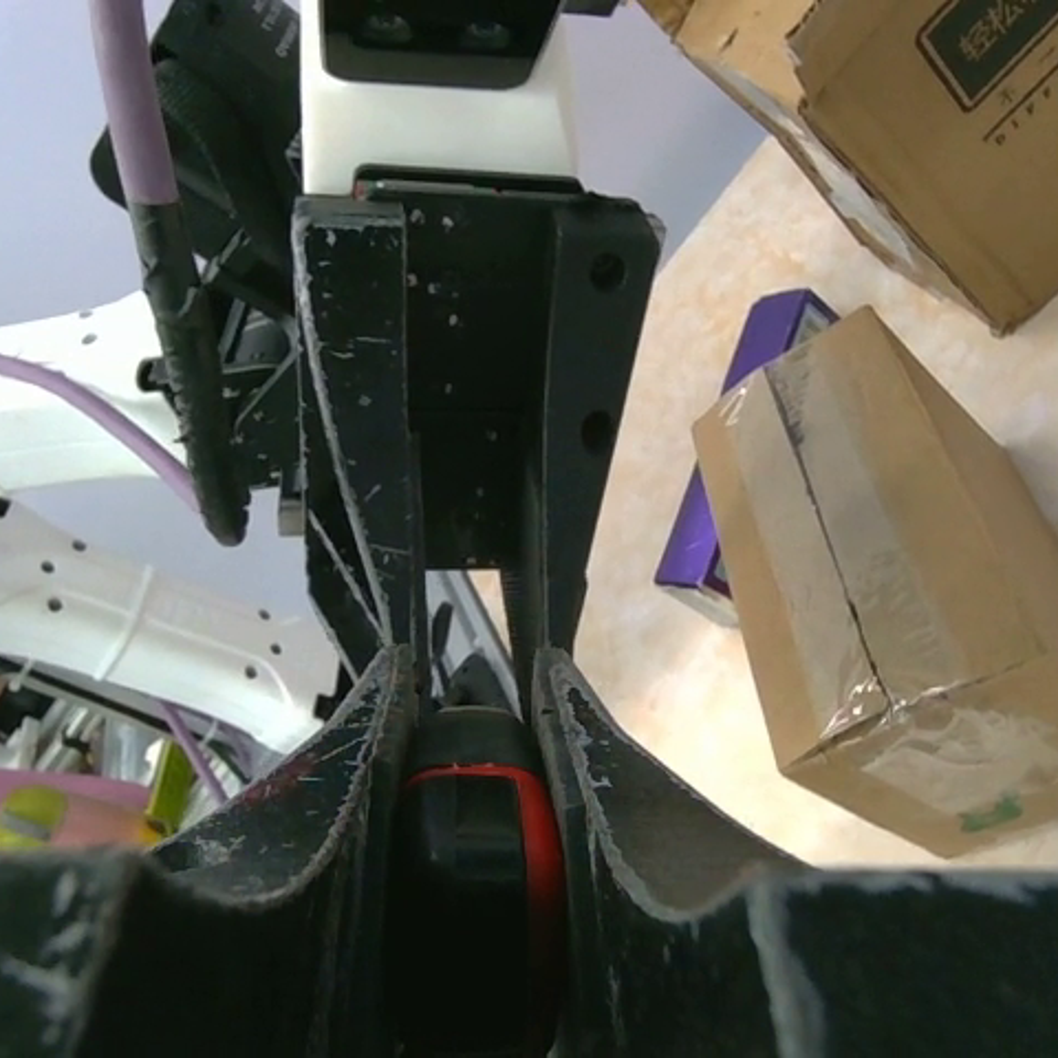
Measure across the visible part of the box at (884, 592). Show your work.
Actual size: about 20.5 cm
Endpoints: (762, 370), (1017, 832)
Size in the image = sqrt((1017 - 762)^2 + (832 - 370)^2) = 528 px
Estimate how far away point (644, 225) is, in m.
0.191
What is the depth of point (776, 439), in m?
0.384
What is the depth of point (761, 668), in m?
0.346
